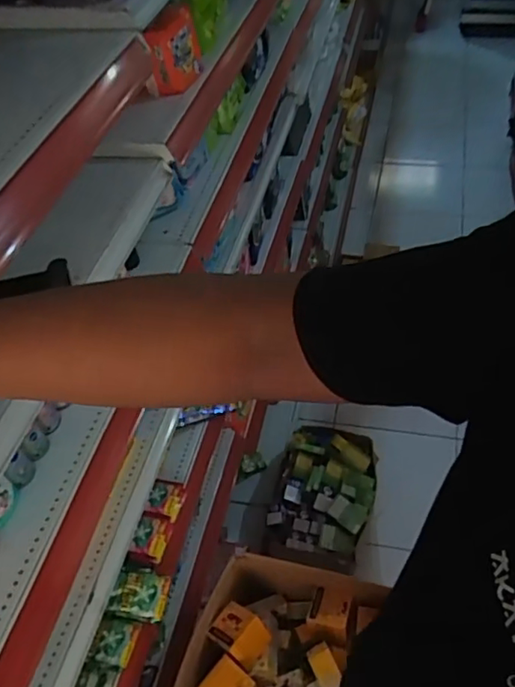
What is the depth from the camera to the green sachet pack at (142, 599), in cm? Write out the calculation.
Edges: (112, 591), (166, 606)
Physical size parallel to the image plane ≈ 9.1 cm
Size in the image = √((166 − 112)² + (606 − 591)²) = 56 px
Focal length ≈ 590 px
Distance from the camera = focal length × physical size ÷ size in the image = 590 × 9.1 ÷ 56 = 95.9 cm
